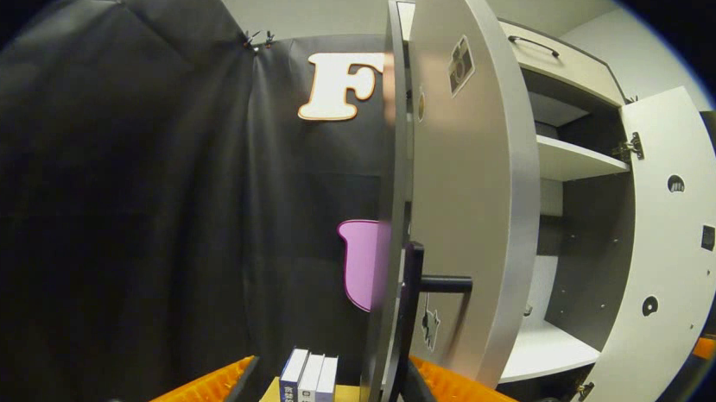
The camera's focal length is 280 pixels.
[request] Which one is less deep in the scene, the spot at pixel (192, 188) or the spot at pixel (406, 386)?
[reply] spot at pixel (406, 386)
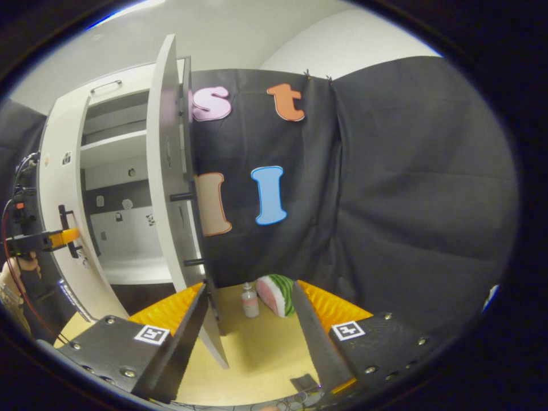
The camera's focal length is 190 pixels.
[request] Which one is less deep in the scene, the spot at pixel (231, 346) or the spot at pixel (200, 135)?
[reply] spot at pixel (231, 346)
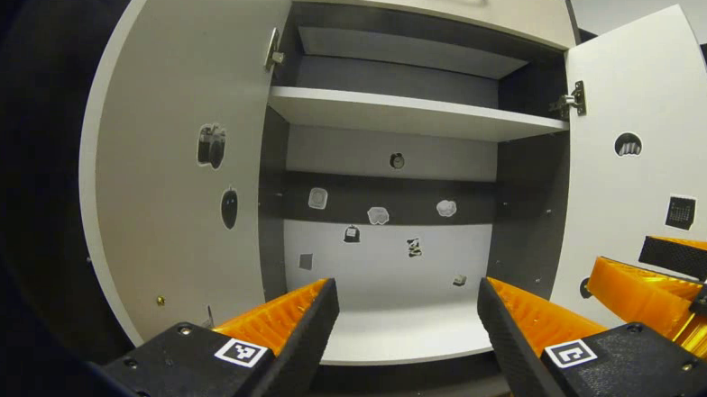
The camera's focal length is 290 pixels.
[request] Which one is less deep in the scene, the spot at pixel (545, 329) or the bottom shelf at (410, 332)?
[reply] spot at pixel (545, 329)
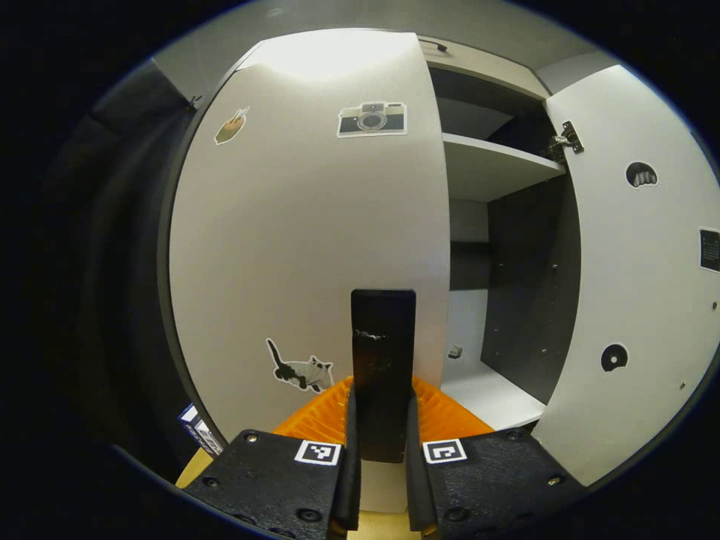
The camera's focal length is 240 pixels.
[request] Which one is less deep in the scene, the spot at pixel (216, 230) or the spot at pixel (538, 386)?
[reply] spot at pixel (216, 230)
